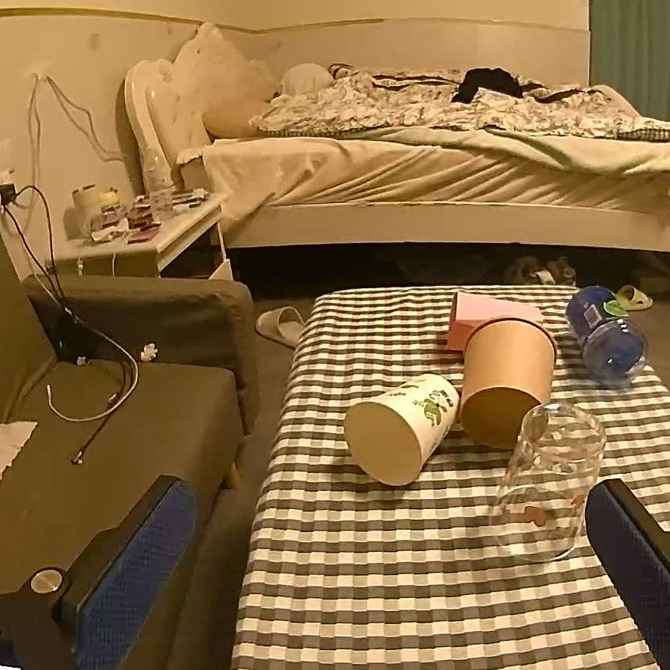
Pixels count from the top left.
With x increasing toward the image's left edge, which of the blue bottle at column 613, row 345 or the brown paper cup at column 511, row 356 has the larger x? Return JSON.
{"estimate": "the brown paper cup"}
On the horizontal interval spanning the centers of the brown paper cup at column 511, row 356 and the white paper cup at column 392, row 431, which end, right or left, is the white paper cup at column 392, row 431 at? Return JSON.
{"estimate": "left"}
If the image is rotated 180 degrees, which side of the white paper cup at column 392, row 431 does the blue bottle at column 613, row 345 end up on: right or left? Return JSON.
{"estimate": "left"}
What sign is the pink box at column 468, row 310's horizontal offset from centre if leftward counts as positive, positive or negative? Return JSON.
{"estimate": "negative"}
